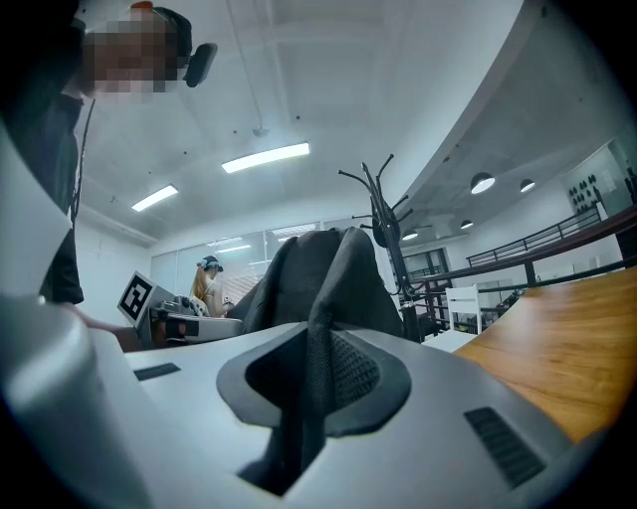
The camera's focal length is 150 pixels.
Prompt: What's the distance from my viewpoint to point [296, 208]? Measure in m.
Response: It's about 2.93 meters away.

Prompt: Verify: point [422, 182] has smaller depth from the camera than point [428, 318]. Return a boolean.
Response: false

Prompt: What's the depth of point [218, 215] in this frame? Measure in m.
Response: Maybe 3.06 meters.

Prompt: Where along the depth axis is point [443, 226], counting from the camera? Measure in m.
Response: Point [443, 226] sits about 4.63 meters away.

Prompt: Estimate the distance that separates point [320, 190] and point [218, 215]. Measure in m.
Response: That's roughly 2.42 meters.

